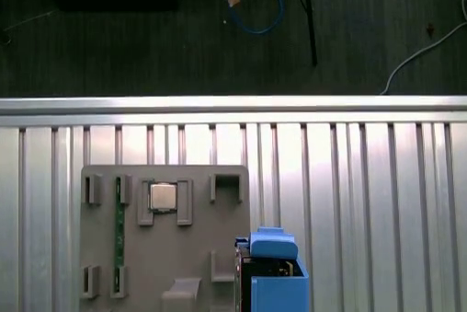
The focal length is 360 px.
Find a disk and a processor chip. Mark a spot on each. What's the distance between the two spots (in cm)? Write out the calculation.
Disk: at (279, 299), depth ≈ 11.5 cm
Processor chip: at (165, 198), depth ≈ 44.0 cm
Difference across the image ≈ 11.3 cm
Depth difference = 44.0 - 11.5 = 32.5 cm
Total distance = √(difference across the image² + depth difference²) = √(11.3² + 32.5²) = 34.4 cm
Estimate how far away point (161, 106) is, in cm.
46.2
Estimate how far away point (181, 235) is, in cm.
44.7
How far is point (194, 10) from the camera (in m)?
1.32
